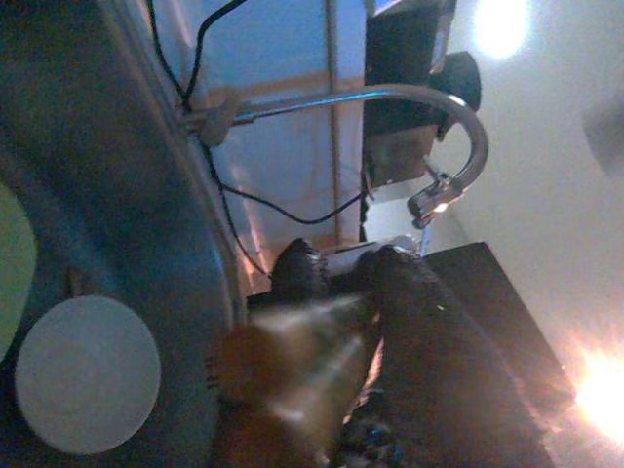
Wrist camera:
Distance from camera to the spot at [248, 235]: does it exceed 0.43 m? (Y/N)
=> Y
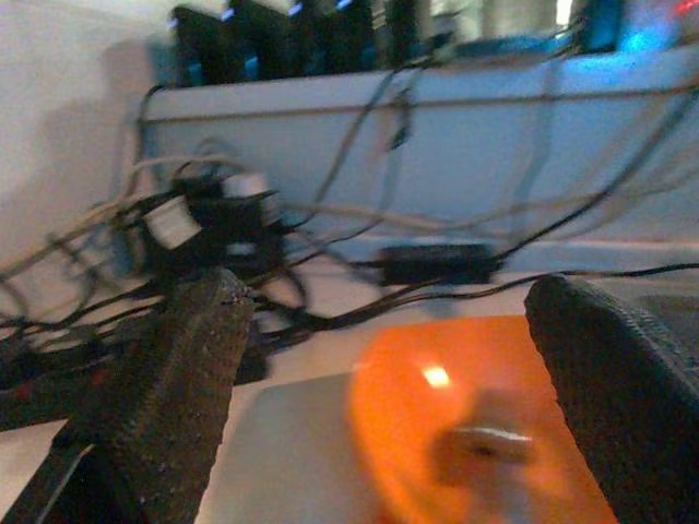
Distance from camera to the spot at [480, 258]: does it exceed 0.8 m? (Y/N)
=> N
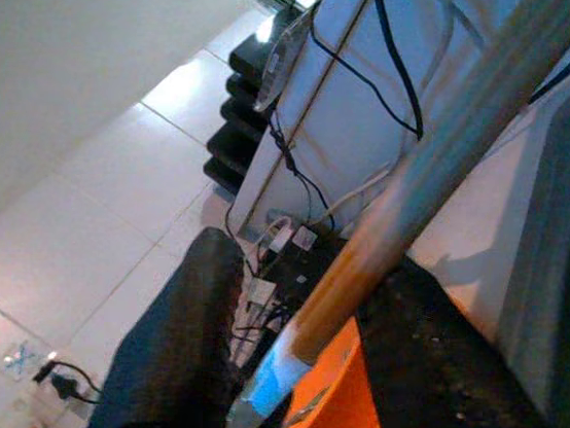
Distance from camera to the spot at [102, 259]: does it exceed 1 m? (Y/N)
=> N
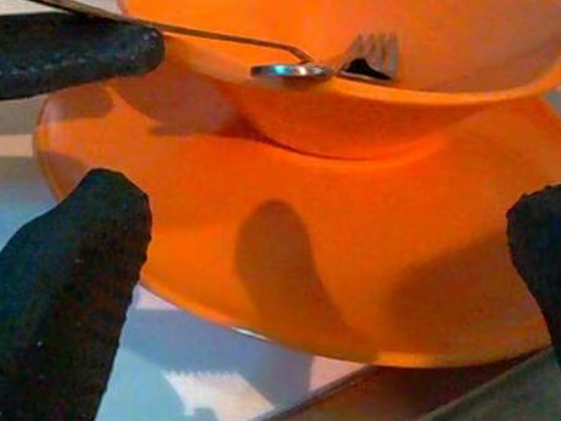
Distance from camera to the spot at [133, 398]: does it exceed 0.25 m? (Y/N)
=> N
